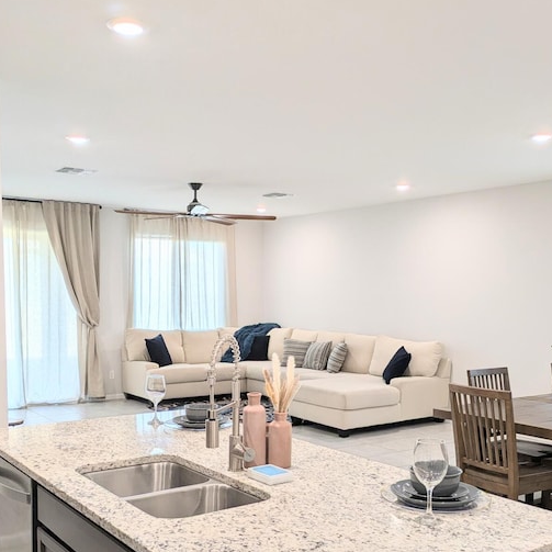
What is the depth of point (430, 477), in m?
1.827
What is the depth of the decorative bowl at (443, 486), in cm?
194.8
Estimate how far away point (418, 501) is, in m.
1.932
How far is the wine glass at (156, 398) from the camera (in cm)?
293.8
